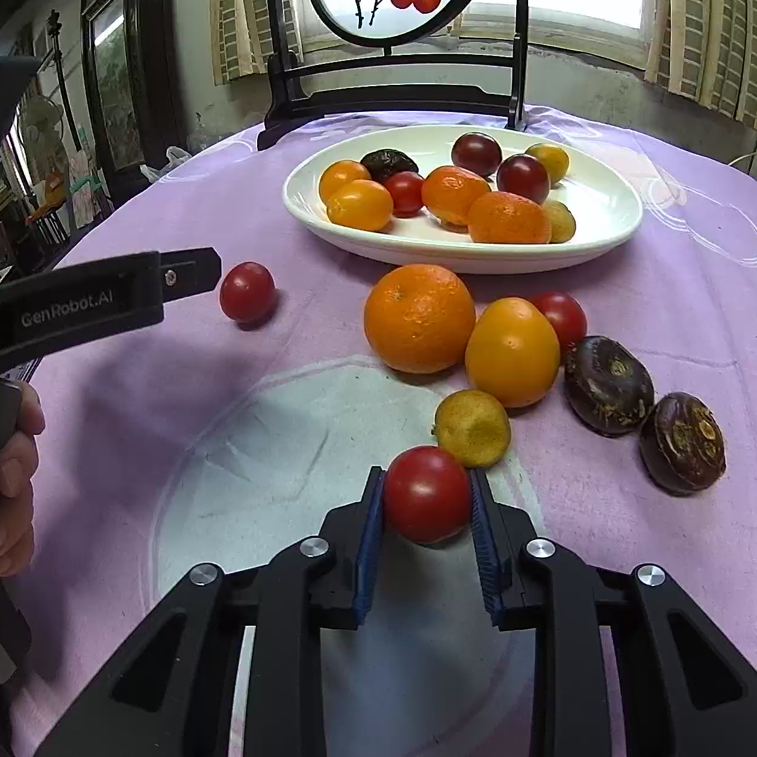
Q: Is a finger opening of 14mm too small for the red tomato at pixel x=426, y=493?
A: Yep
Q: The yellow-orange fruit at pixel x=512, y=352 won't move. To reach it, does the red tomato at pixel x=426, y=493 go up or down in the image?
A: Up
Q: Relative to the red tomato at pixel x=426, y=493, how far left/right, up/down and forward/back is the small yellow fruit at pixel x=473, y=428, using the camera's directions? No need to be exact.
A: Right 15mm, up 18mm, forward 15mm
